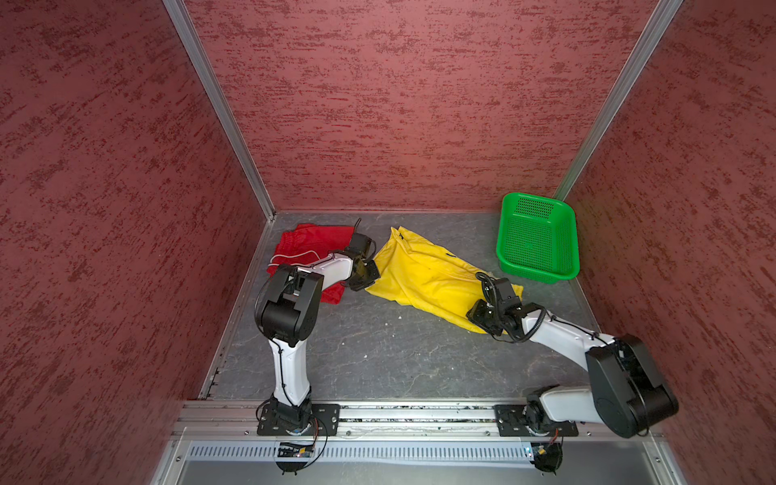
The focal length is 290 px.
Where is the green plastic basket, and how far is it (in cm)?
(538, 240), 113.7 cm
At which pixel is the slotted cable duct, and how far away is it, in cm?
(264, 451), 71.3 cm
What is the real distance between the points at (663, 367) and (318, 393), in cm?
89.0
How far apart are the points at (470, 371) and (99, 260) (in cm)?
89.1
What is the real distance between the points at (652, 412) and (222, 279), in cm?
106.6
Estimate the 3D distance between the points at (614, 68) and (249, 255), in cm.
134.9
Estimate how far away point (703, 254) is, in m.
0.646
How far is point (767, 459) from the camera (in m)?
0.535
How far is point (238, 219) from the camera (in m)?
1.044
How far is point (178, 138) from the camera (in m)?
0.750
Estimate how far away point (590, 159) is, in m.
1.034
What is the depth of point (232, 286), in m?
1.006
